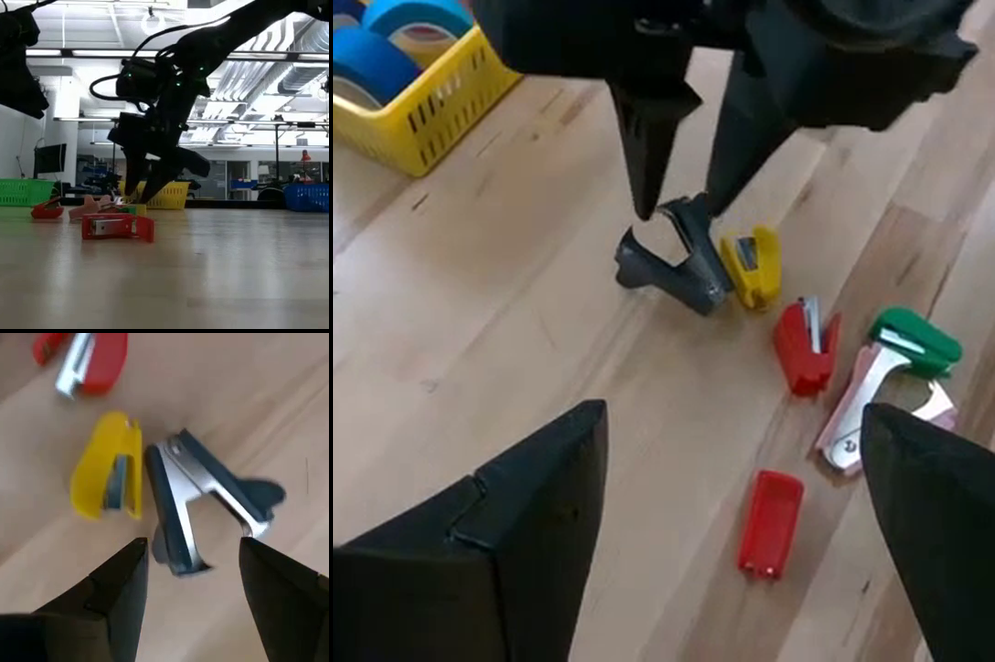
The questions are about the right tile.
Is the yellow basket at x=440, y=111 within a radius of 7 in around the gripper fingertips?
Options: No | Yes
No
